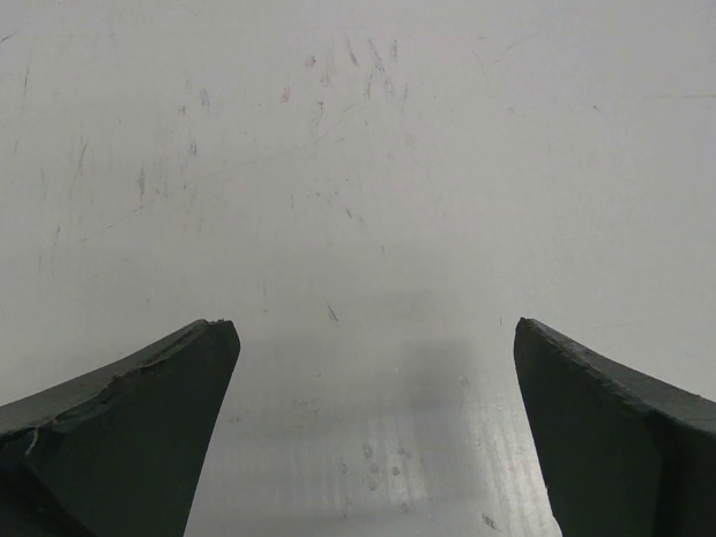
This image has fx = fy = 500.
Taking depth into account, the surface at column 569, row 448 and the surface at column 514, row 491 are 3.7 inches apart.
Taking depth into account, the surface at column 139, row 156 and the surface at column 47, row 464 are 7.7 inches apart.
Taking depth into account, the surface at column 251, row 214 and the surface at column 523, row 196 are 4.9 inches apart.
